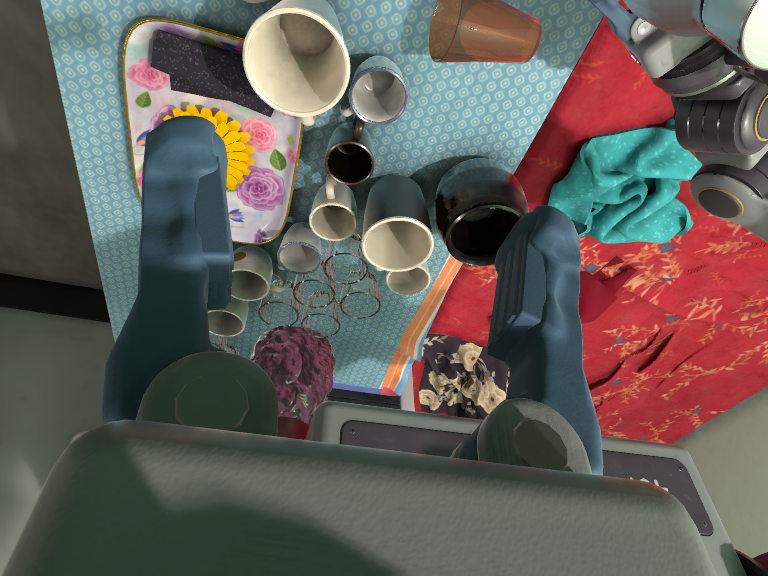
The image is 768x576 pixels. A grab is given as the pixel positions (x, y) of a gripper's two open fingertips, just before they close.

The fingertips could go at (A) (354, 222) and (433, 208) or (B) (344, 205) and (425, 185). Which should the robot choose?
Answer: A

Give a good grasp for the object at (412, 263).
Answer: [[357, 230], [436, 226]]

